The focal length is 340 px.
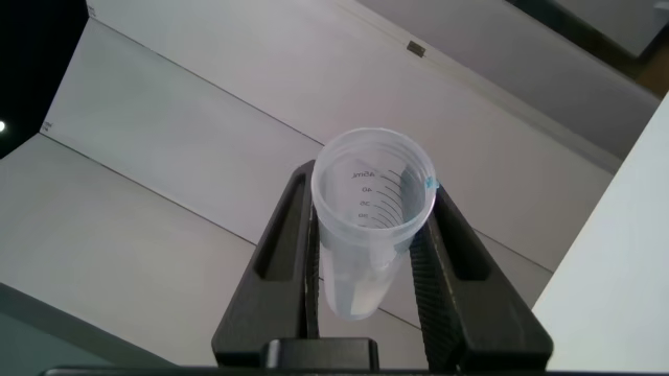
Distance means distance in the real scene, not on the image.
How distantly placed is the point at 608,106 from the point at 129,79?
145.6 centimetres

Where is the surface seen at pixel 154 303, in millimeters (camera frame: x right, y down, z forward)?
(-497, 333, 957)

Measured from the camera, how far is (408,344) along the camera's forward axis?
113.8 centimetres

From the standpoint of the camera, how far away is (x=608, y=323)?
0.263 m

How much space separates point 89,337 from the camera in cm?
89.6

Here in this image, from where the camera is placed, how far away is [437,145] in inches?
37.05

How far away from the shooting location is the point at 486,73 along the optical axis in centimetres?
99.1

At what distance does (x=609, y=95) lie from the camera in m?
0.960

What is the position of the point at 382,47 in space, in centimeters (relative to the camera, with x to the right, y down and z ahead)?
(12.8, -33.3, 80.6)

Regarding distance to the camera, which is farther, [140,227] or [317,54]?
[140,227]

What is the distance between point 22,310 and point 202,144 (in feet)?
2.124

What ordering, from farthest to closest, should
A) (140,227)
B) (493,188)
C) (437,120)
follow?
(140,227), (493,188), (437,120)

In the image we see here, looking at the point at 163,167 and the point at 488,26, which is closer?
the point at 488,26

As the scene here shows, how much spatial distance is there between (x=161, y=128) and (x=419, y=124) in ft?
2.635

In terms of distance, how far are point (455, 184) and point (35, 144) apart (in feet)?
4.370

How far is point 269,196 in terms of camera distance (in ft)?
3.647

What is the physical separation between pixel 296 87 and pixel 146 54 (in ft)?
1.649

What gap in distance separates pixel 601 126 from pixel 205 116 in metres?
1.219

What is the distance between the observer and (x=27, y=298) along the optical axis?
90.1 centimetres

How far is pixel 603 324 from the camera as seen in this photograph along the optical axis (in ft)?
0.872

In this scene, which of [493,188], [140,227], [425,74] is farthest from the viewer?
[140,227]

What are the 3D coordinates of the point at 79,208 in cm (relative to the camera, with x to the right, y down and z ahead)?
(-75.8, 6.6, 102.1)

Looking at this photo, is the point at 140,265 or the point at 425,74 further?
the point at 140,265
